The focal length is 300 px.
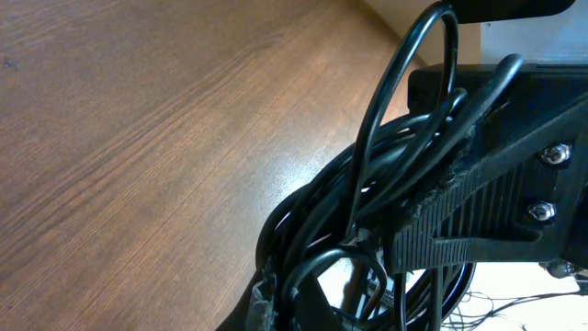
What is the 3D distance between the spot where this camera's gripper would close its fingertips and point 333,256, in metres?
0.015

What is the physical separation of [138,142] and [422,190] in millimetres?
341

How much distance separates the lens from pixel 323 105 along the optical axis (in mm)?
542

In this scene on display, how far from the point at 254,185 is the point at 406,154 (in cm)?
32.7

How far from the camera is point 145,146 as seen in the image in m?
0.349

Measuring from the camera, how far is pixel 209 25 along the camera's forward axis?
0.479 metres

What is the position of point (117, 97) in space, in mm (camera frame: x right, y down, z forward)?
(-213, -82, 355)

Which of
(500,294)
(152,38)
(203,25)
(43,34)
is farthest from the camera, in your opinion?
(500,294)

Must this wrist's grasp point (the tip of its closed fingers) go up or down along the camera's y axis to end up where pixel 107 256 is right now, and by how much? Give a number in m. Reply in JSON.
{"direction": "down", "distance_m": 0.054}

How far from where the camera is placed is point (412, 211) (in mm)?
86

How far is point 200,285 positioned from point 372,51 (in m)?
0.635

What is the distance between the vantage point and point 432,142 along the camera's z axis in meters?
0.088

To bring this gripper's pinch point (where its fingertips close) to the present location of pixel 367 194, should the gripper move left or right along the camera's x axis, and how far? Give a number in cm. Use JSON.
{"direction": "right", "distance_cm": 2.3}

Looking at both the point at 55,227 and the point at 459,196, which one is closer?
the point at 459,196

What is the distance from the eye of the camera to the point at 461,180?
0.086 m

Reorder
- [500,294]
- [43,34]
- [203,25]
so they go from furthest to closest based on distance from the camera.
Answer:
[500,294], [203,25], [43,34]

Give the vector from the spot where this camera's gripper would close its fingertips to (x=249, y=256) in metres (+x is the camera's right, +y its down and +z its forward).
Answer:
(-0.053, 0.075, 0.264)

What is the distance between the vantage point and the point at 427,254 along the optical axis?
0.300 feet

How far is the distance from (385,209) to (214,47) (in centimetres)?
45.1

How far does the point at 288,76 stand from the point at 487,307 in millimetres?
1258

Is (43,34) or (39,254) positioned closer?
(39,254)

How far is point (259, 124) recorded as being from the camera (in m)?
0.448

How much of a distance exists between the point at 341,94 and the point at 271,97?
16.4 centimetres

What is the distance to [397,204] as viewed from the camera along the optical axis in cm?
8.9

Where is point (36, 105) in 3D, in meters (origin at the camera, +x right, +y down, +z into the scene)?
(-0.270, -0.064, 0.309)

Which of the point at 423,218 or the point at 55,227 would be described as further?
the point at 55,227

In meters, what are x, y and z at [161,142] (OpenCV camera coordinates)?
(-0.162, -0.028, 0.360)
